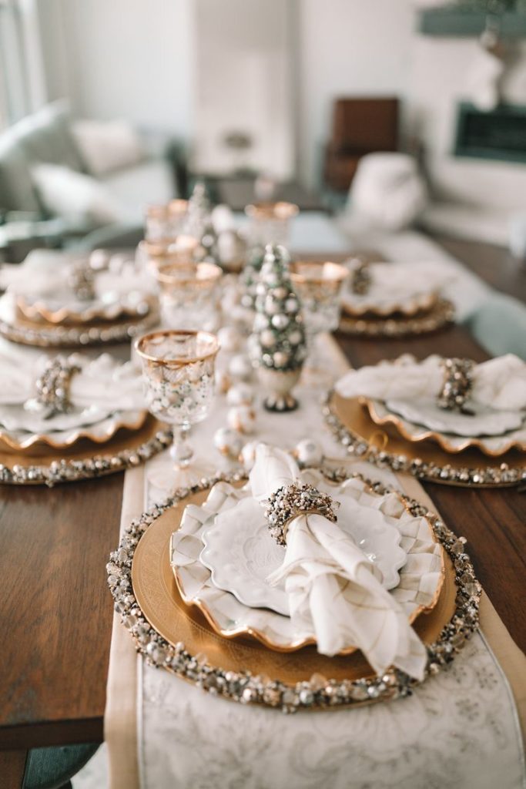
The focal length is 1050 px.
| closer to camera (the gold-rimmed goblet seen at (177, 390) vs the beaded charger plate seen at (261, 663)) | beaded charger plate |
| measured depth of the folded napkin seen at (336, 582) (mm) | 955 |
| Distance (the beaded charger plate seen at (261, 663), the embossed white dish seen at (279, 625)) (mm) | 39 |
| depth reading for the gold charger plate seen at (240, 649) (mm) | 954 |
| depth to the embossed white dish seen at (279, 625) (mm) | 955 |
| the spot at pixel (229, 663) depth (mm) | 939 |
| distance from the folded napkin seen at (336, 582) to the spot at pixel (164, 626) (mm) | 166 |
